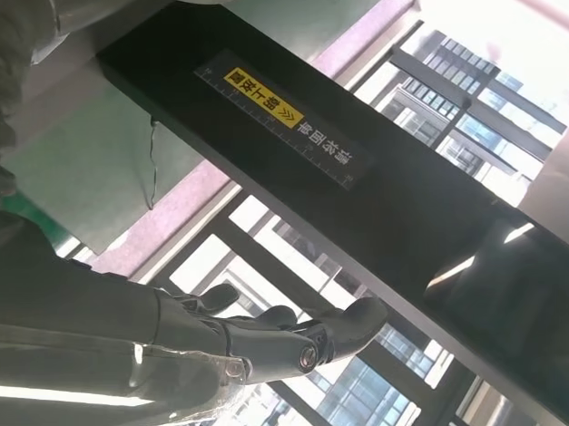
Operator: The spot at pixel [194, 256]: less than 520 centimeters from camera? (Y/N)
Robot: Y
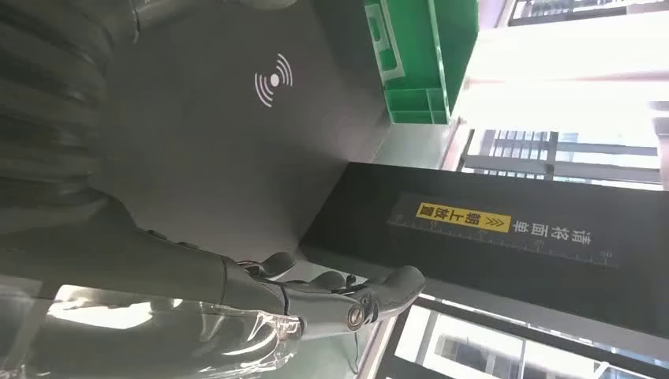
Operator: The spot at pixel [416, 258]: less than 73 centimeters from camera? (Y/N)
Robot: Y
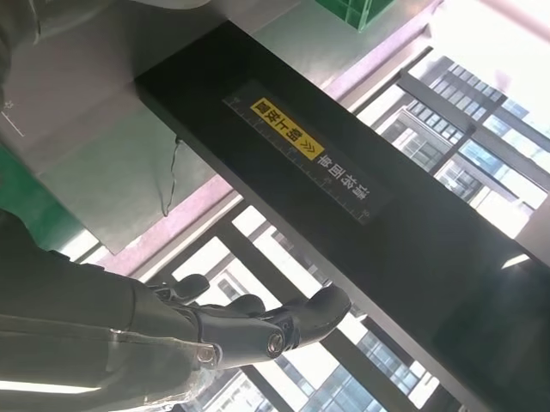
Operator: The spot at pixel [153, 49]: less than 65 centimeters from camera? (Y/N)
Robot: Y
